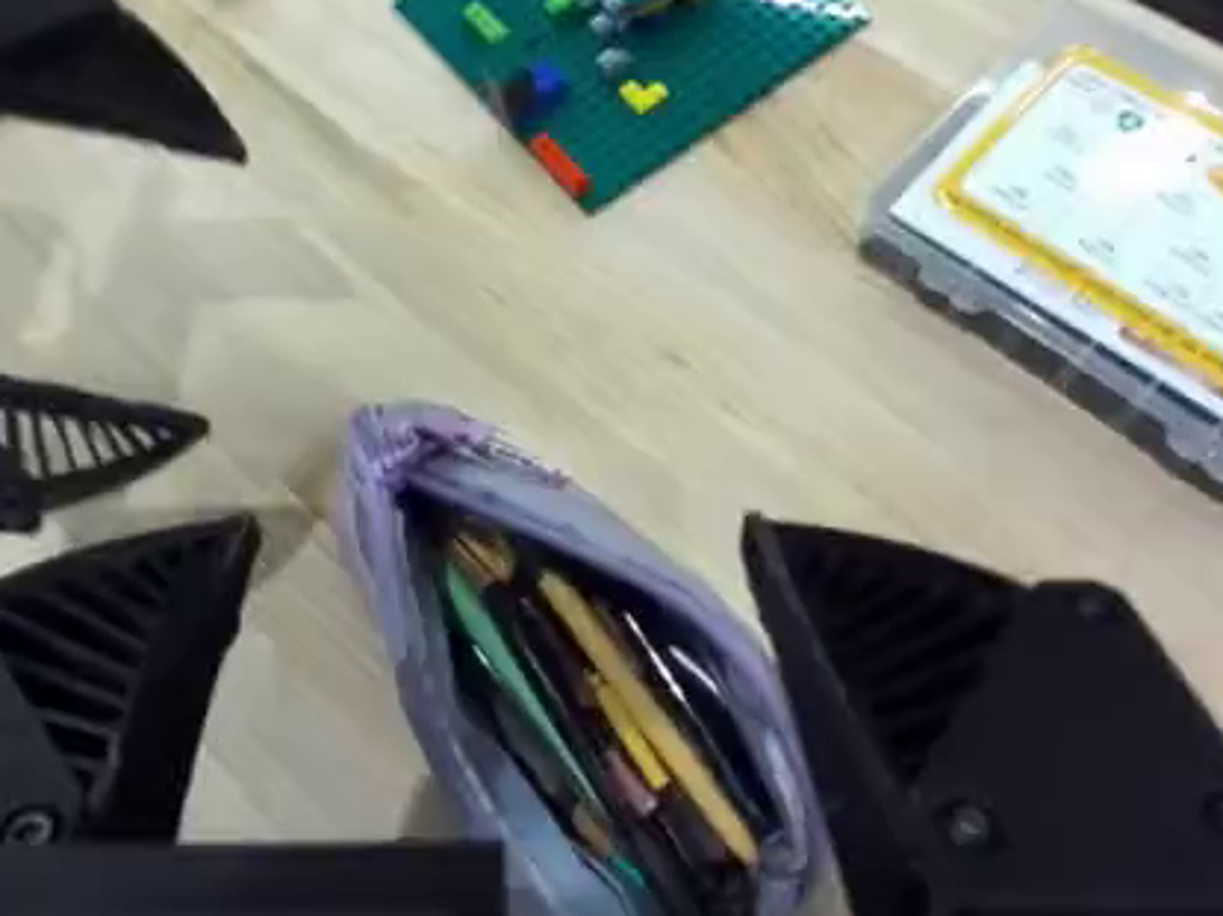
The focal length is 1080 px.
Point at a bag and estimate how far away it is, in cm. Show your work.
Pixel: (428, 458)
Edges: (434, 769), (706, 587)
Apparent span = sqrt((706 - 434)^2 + (769 - 587)^2) = 327 px
Real span: about 9.3 cm
Distance from the camera = focal length * real span / apparent span = 1080 * 9.3 / 327 = 30.7 cm
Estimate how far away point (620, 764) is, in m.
0.352
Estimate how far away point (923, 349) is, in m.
0.425
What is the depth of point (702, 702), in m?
0.353
